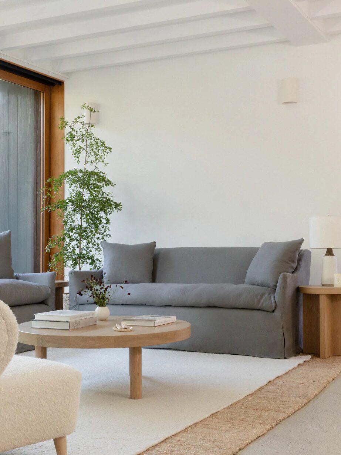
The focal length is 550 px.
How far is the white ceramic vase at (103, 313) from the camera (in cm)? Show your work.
Opposite edges: (95, 313), (109, 313)
Real span ~ 9.8 cm
Span in the image = 109 - 95 = 14 px
Distance = focal length * real span / span in the image = 550 * 9.8 / 14 = 385.0 cm
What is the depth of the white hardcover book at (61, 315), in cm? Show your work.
Opposite edges: (34, 315), (95, 315)
Real span ~ 36.2 cm
Span in the image = 95 - 34 = 61 px
Distance = focal length * real span / span in the image = 550 * 36.2 / 61 = 326.4 cm
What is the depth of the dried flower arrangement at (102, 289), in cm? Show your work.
Opposite edges: (77, 295), (123, 288)
Real span ~ 30.9 cm
Span in the image = sqrt((123 - 77)**2 + (295 - 288)**2) = 47 px
Distance = focal length * real span / span in the image = 550 * 30.9 / 47 = 361.6 cm
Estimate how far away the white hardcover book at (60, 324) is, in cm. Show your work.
Opposite edges: (31, 326), (96, 323)
Real span ~ 38.6 cm
Span in the image = sqrt((96 - 31)**2 + (326 - 323)**2) = 65 px
Distance = focal length * real span / span in the image = 550 * 38.6 / 65 = 326.6 cm
